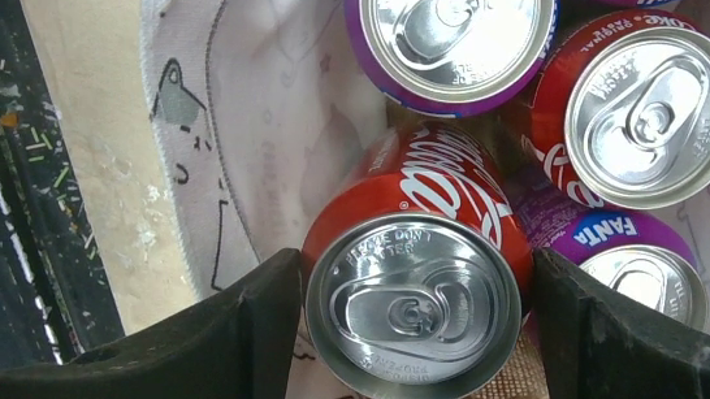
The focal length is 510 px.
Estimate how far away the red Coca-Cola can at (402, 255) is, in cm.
12.8
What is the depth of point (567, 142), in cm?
15.1
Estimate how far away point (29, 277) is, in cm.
28.0
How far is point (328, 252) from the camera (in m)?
0.12
